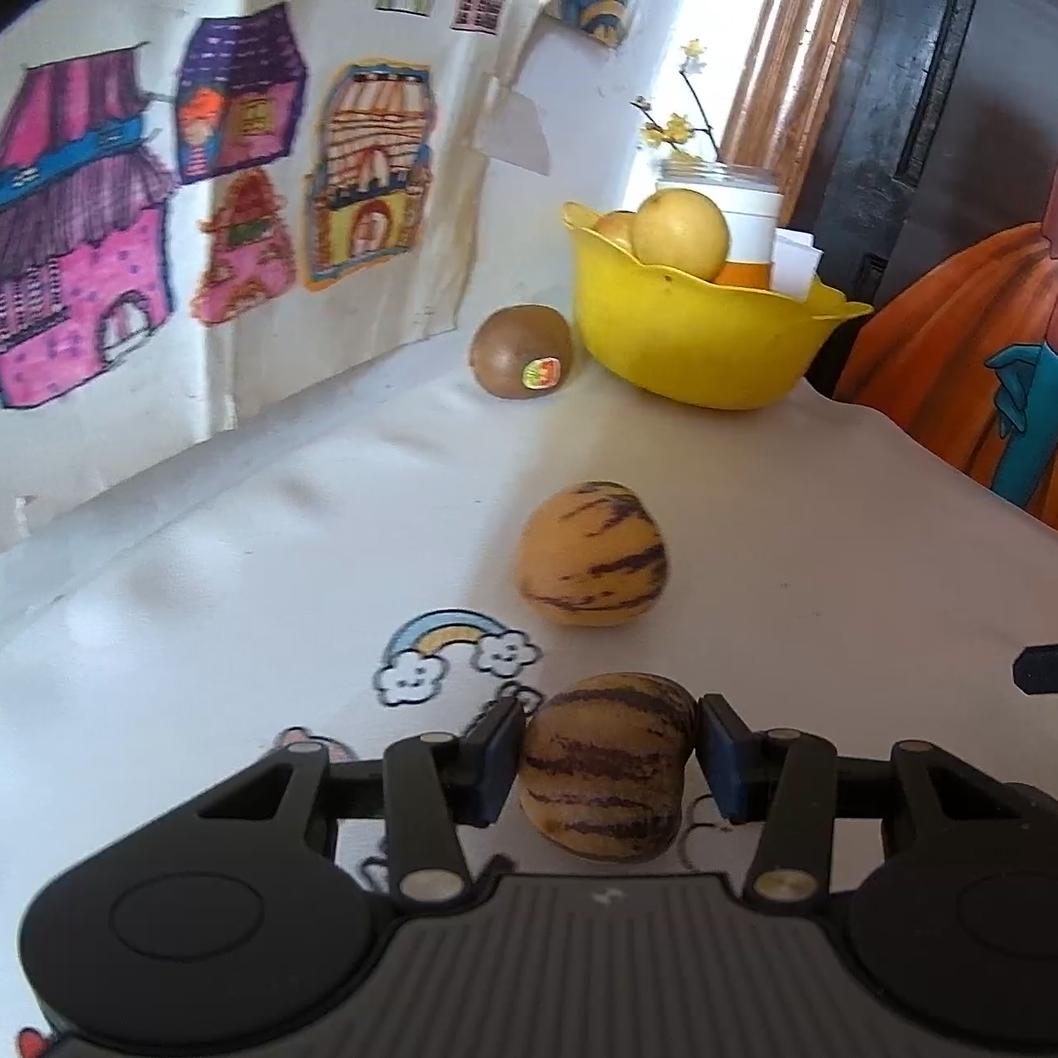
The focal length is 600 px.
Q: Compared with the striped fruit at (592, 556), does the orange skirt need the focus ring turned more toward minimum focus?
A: no
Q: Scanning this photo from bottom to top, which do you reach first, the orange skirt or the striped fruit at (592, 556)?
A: the striped fruit
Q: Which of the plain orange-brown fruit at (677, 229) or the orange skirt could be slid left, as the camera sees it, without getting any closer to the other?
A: the plain orange-brown fruit
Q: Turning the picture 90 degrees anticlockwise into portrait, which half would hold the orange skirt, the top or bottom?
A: top
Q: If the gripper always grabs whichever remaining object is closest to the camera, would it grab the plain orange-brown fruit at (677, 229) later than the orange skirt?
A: no
